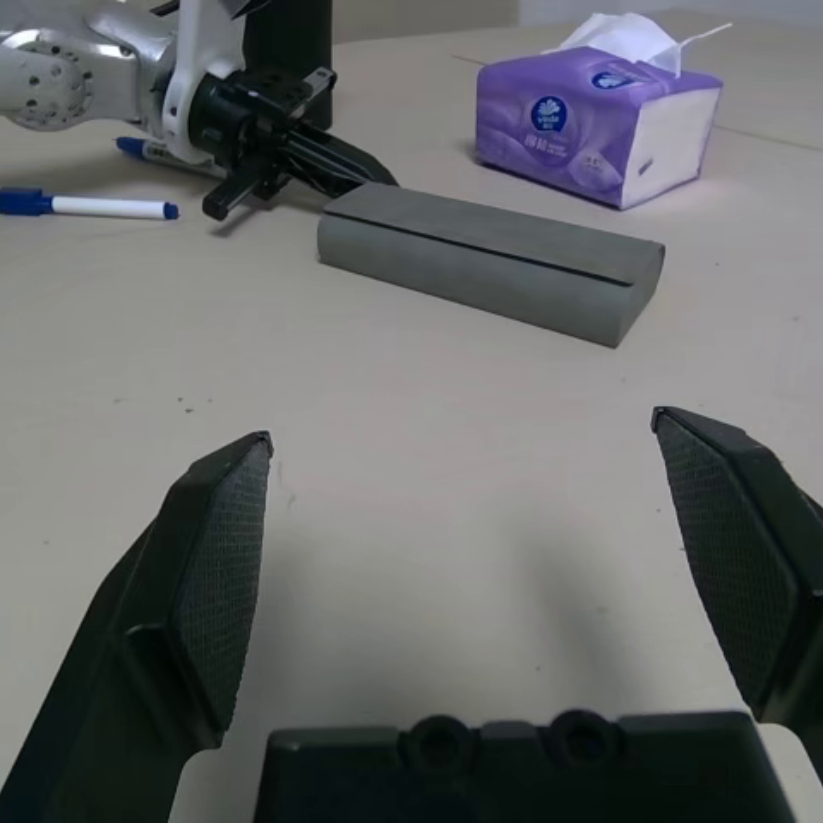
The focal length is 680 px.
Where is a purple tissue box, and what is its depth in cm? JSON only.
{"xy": [592, 124], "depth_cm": 38.6}
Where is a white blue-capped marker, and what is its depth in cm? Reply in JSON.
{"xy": [6, 201], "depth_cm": 37.9}
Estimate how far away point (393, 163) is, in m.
0.46
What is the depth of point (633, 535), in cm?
19.5
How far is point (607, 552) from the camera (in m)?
0.19
